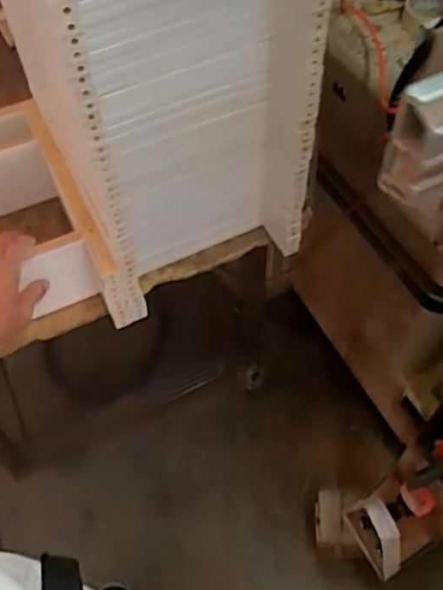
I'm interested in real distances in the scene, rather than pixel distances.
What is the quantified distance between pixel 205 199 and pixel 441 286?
1.426ft

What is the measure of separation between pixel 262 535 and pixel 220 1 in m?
1.164

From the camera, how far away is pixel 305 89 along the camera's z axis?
69.6 centimetres

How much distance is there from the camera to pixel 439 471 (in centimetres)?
87.6

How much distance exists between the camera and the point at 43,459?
1.500m

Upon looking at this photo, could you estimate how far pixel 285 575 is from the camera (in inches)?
54.21

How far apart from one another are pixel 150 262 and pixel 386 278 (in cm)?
56.1

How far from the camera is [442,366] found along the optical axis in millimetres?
1279

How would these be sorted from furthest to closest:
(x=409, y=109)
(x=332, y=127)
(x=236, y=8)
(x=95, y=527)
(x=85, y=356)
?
(x=85, y=356), (x=95, y=527), (x=332, y=127), (x=236, y=8), (x=409, y=109)

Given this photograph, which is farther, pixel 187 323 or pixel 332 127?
pixel 187 323

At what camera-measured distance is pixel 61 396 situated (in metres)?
1.567

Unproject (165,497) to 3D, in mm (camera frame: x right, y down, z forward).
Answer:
(-133, 473, 1472)

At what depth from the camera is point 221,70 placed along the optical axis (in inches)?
28.00

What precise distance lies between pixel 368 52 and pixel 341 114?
0.125 m

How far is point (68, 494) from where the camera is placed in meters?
1.467

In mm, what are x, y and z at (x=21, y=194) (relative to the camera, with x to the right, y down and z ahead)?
(-354, -179, 1042)

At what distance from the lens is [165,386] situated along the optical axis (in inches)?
61.72

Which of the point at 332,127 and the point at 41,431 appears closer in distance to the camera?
the point at 332,127

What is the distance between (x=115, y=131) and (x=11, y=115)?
0.431 m

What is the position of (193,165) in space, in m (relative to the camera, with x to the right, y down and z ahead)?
(-0.040, -0.184, 0.836)

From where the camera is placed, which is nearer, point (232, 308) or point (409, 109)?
point (409, 109)

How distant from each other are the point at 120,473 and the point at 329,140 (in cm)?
93.1

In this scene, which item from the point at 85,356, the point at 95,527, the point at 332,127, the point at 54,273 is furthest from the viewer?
the point at 85,356
